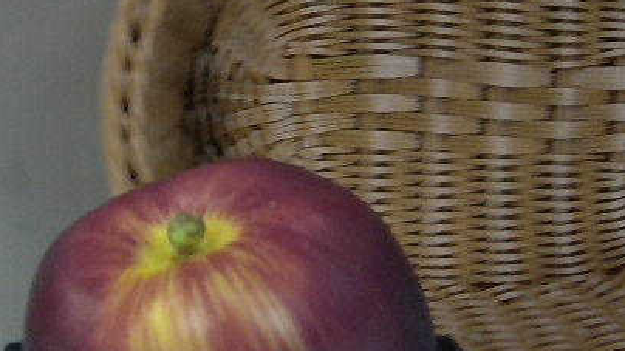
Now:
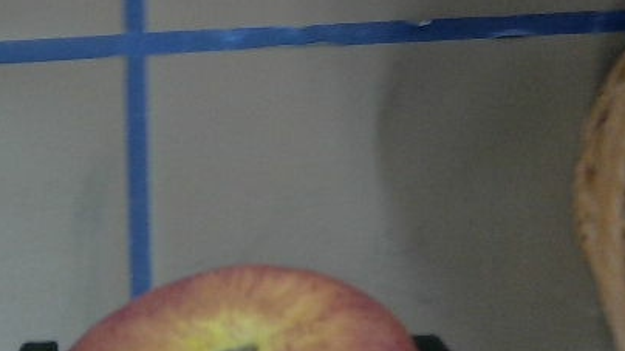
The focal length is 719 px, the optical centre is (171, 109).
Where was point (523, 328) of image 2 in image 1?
hidden
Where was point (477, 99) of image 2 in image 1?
[71, 27]
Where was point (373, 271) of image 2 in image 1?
out of view
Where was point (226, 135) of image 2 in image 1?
out of view
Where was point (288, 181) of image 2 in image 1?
out of view
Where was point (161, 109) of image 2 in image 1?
out of view
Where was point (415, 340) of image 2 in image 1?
on the gripper
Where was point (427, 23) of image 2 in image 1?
out of view
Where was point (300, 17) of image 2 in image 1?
out of view
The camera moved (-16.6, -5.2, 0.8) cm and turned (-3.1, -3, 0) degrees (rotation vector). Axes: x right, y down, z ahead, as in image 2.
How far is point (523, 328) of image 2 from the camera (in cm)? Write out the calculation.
Match in image 1: hidden, so can't triangulate
Depth: about 33.3 cm
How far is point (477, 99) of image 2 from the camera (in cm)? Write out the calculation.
Match in image 1: (71, 27)
Lens distortion: small
Corrected for the turn = (71, 27) rotated by (3.1, 3, 0) degrees = (109, -12)
Disparity in x = 109 - 477 = -368 px
Pixels from centre = 109 - 171 = -62 px
Depth = (focal length * move right - pixels from centre * move ahead) / disparity = (719 * (-16.6) - (-62) * 0.8) / (-368) = (-11935.4 - (-49.6)) / (-368) = -11885.8 / (-368) = 32.3 cm
